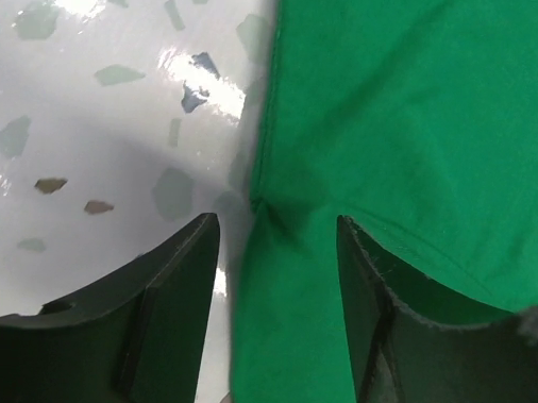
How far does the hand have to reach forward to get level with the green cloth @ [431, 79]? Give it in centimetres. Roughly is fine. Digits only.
7
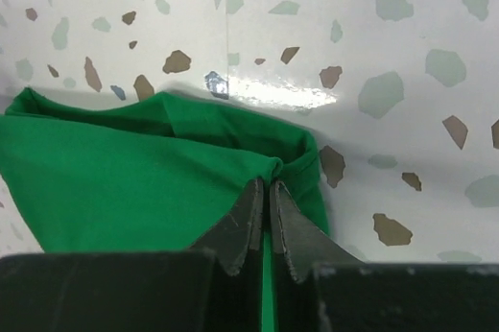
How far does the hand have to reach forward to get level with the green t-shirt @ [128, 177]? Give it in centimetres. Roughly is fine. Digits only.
4
